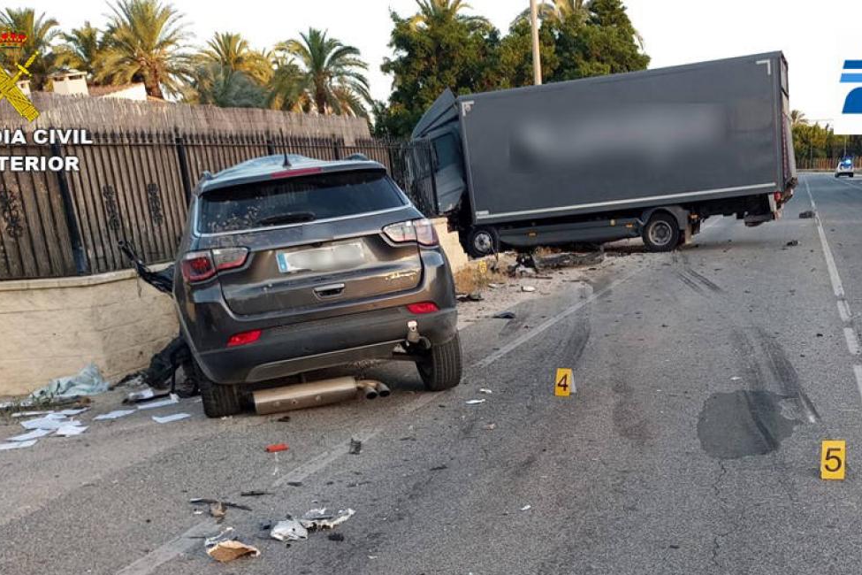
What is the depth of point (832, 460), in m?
4.883
